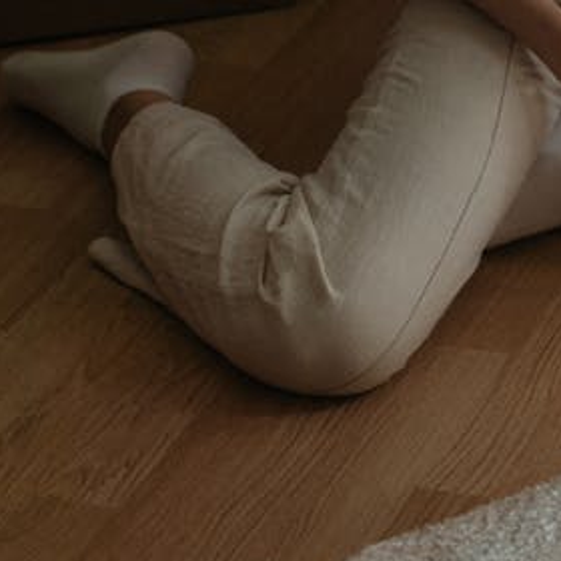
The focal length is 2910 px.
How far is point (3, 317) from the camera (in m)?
2.752
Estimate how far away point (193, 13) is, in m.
3.225
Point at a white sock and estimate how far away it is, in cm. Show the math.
Location: (97, 79)
Opposite edges: (11, 97), (193, 61)
Size in the image = √((193 − 11)² + (97 − 61)²) = 186 px
Real size ≈ 18.9 cm
Depth = focal length × real size / size in the image = 2910 × 18.9 / 186 = 295.7 cm
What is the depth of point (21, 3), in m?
3.195
